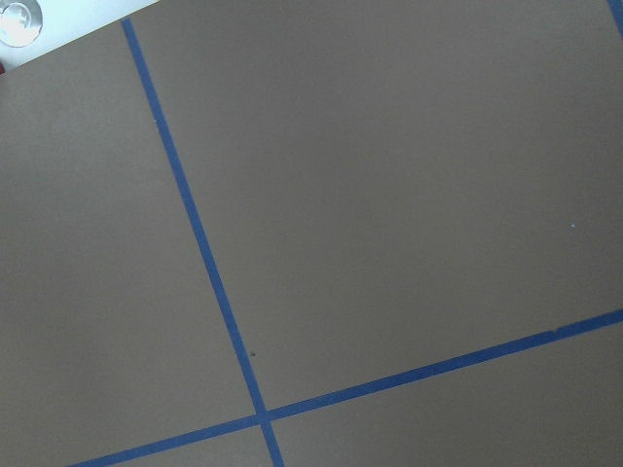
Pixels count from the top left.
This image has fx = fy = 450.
**Question:** At what distance from the camera does the point at (174, 263) appear? Tell me briefly.
**Answer:** I'd say 43.4 centimeters.

**Question:** Q: distance between the point at (174, 263) and the point at (2, 428)? Tell me briefly.
**Answer:** That's roughly 26.2 centimeters.

**Question:** From the point at (119, 212), how far is the point at (324, 102)? Tell me briefly.
**Answer:** Estimated: 22.4 centimeters.

**Question:** Is the point at (2, 428) nearer to the point the photo was taken from than the point at (531, 194)? (yes/no)
**Answer:** No.

**Question:** What's the camera's distance to the point at (129, 127)? Tell me briefly.
**Answer:** The camera is 43.6 centimeters from the point at (129, 127).

**Question:** Would you say the point at (166, 145) lies more than 30 centimeters from where the camera is? (yes/no)
**Answer:** Yes.

**Question:** Estimate depth: the point at (324, 102). Tell me briefly.
**Answer:** It's roughly 40.7 centimeters from the lens.

**Question:** So how far away from us is the point at (119, 212) in this picture? Tell me briefly.
**Answer:** Its depth is about 44.0 centimeters.

